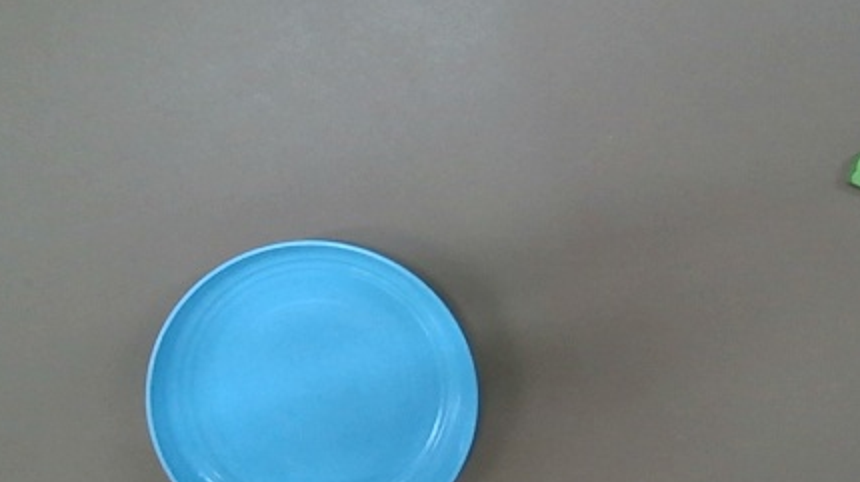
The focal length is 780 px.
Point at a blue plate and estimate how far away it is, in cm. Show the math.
Location: (311, 389)
Edges: (147, 399), (477, 399)
Apparent span = 477 - 147 = 330 px
Actual span ≈ 19.8 cm
Distance from the camera = focal length × actual span / apparent span = 780 × 19.8 / 330 = 46.8 cm
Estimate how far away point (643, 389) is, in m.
0.499
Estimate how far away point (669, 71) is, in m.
0.470
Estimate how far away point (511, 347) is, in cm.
49.1
